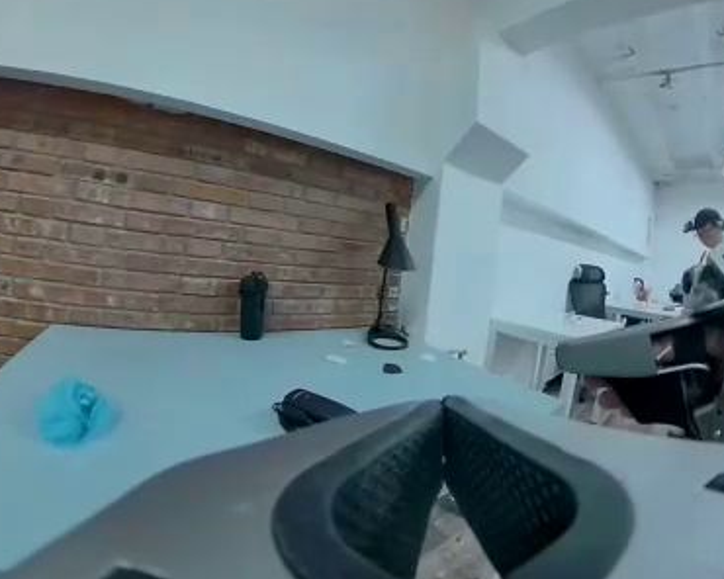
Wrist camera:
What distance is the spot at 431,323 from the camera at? About 116.5 cm.
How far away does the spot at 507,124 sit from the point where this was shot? About 99.1 cm.
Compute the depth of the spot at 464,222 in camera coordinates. About 116.9 cm.
